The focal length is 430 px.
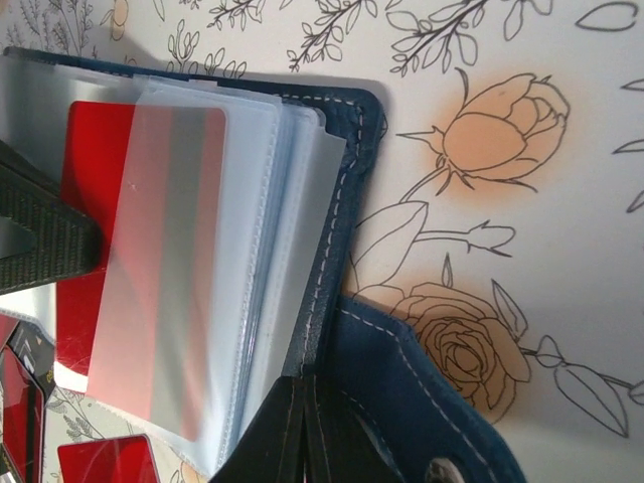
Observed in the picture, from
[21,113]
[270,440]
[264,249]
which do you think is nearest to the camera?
[270,440]

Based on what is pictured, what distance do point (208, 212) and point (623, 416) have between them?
8.3 cm

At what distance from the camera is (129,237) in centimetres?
11.1

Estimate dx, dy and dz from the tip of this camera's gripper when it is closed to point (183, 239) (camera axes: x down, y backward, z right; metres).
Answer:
(-0.035, -0.007, -0.031)

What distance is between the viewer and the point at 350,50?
87 millimetres

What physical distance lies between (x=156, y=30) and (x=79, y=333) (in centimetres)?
9.3

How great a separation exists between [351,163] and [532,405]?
0.053 meters

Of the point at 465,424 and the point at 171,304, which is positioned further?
the point at 171,304

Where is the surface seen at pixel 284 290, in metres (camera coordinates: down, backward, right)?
(0.010, -0.090, -0.008)

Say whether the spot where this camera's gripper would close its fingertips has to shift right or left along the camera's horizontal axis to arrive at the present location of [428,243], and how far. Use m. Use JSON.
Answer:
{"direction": "right", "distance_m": 0.022}

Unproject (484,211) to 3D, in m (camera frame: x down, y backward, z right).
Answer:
(-0.005, -0.074, 0.027)

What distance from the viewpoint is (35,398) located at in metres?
0.203

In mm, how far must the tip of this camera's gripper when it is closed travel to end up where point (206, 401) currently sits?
28

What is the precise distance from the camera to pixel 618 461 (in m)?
0.065

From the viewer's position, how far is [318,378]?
88mm

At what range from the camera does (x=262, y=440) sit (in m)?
0.064

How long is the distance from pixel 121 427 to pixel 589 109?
6.66 inches

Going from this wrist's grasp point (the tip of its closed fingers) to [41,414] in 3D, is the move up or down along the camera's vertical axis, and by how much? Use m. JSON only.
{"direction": "down", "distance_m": 0.048}

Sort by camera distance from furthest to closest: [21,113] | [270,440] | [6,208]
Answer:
[21,113] → [6,208] → [270,440]

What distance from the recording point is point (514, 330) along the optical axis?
2.84 inches

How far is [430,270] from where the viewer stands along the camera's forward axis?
0.080 m

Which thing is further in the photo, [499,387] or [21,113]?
[21,113]

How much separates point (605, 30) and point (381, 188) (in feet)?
0.135

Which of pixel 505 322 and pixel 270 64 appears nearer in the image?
pixel 505 322

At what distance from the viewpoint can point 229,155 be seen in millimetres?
93

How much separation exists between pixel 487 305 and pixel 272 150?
0.162 feet

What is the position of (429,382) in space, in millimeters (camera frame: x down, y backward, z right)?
(25, -78, 19)
